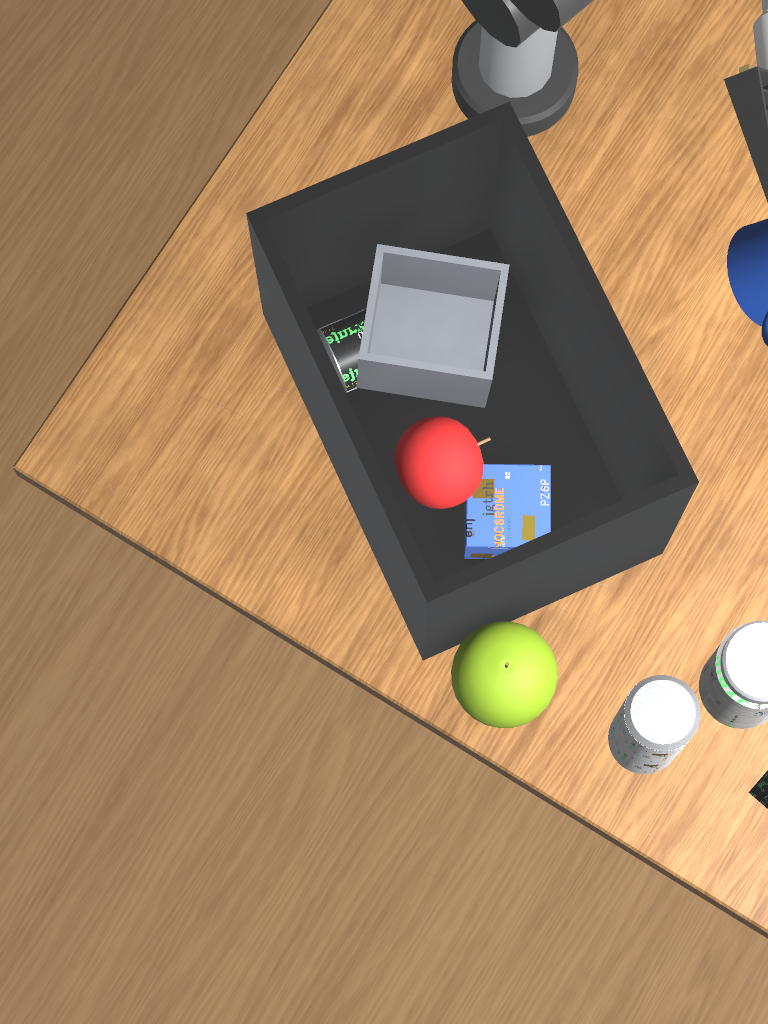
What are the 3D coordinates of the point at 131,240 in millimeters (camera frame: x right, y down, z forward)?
(-300, -322, 2812)

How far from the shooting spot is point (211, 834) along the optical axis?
264.6cm

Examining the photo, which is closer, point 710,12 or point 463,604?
point 463,604

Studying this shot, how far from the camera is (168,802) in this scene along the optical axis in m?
2.655

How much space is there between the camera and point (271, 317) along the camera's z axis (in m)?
1.784

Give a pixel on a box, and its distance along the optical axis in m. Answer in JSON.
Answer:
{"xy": [507, 509], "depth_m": 1.758}

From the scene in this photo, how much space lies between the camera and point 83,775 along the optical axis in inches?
104.81

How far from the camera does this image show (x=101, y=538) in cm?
272.6

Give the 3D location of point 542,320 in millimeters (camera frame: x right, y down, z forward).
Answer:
(121, -146, 1809)

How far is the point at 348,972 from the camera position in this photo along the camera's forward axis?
2610mm

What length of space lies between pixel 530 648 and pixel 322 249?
0.328 meters

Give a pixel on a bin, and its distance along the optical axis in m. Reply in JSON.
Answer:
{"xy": [432, 326], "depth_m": 1.779}

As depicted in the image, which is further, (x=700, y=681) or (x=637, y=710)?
(x=700, y=681)

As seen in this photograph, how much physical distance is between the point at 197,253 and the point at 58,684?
3.112 ft

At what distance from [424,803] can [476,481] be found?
0.992 m

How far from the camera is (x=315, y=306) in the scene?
184.2cm

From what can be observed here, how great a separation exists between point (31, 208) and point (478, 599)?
53.07 inches

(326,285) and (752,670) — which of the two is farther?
(326,285)

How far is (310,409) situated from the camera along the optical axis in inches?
70.70
